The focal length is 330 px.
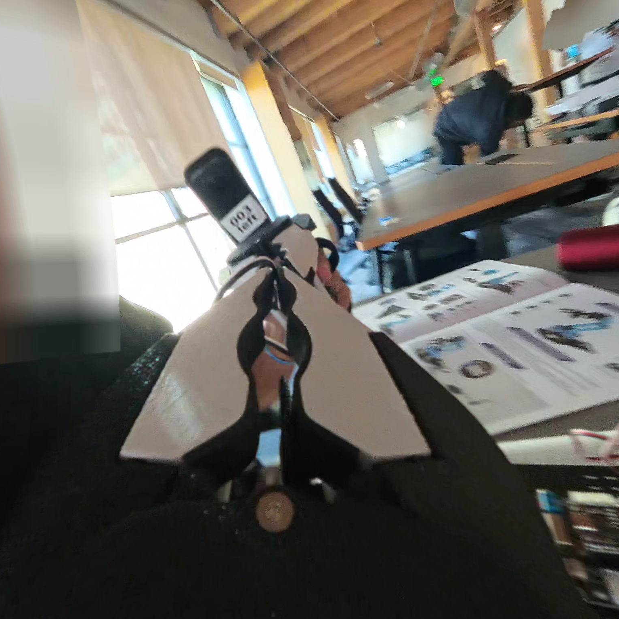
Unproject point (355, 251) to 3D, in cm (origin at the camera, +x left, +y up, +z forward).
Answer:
(-59.3, 80.0, 458.0)

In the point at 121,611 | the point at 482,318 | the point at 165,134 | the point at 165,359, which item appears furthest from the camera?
the point at 165,134

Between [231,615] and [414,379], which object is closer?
[231,615]

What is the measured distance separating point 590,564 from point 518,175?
3.832 ft

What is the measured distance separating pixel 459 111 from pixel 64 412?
2.694 meters

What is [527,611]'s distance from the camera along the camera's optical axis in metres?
0.045

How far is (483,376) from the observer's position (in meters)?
0.386

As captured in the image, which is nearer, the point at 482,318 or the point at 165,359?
the point at 165,359

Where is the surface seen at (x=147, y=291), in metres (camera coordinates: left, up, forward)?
(1.195, 0.131, 2.255)

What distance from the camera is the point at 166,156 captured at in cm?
255.7

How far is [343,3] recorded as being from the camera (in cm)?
455.3

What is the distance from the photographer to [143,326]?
1.231ft

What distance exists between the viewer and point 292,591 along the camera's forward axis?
0.144 ft

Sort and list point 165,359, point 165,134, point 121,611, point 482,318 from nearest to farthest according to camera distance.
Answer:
point 121,611
point 165,359
point 482,318
point 165,134

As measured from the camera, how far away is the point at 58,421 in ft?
0.879

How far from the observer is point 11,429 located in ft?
0.779

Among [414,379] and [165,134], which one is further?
[165,134]

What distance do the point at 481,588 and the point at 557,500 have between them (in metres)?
0.215

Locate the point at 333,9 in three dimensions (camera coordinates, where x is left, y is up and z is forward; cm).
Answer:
(-30.4, 426.8, 460.9)

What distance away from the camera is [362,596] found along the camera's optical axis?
0.044 metres

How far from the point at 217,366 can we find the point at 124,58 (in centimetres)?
319.7

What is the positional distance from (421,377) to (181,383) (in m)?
0.059

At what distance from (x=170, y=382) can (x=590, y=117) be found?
3056 millimetres
